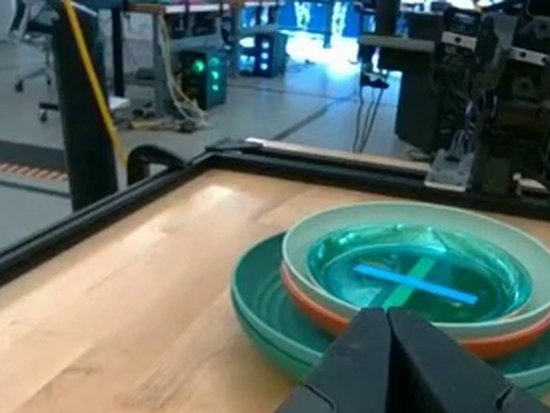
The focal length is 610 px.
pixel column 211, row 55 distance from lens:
207 inches.
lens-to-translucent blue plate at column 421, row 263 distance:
18 inches.
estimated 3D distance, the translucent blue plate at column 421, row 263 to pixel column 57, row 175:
137 inches.
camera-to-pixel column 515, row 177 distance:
29 inches.
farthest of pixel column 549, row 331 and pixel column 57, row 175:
Pixel column 57, row 175.
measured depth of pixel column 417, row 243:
19 inches.
